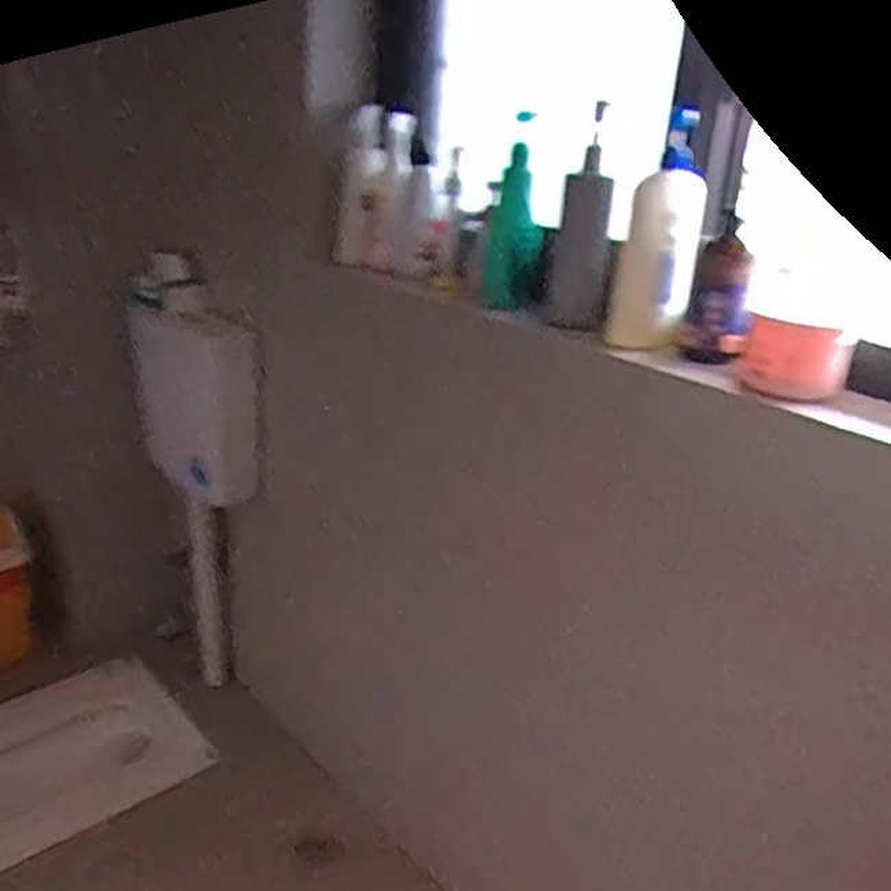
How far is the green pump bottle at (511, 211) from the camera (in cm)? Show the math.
Edge pixels: (532, 110), (504, 310)
Physical span ≈ 28.8 cm
Span in the image = sqrt((532 - 504)^2 + (310 - 110)^2) = 202 px
Focal length ≈ 810 px
Depth = focal length * physical span / span in the image = 810 * 28.8 / 202 = 115.5 cm
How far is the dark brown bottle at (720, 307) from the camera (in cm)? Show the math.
Edge pixels: (736, 237), (706, 363)
Physical span ≈ 15.7 cm
Span in the image = sqrt((736 - 706)^2 + (363 - 237)^2) = 130 px
Depth = focal length * physical span / span in the image = 810 * 15.7 / 130 = 97.8 cm
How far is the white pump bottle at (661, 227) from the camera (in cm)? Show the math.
Edge pixels: (691, 106), (638, 350)
Physical span ≈ 30.3 cm
Span in the image = sqrt((691 - 638)^2 + (350 - 106)^2) = 250 px
Depth = focal length * physical span / span in the image = 810 * 30.3 / 250 = 98.2 cm
